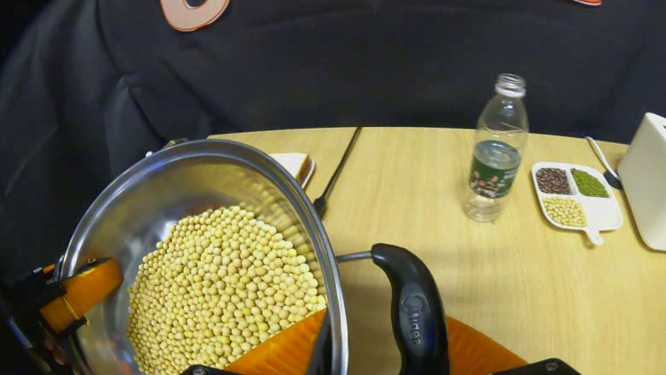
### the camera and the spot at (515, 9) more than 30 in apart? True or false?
False

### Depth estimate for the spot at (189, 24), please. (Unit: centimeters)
Depth: 49.6 cm.

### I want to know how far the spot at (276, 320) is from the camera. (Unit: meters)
I'd say 0.158 m.

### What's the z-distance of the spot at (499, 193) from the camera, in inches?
11.2 in.

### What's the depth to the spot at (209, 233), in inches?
Approximately 8.5 in.

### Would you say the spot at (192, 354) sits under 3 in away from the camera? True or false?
False

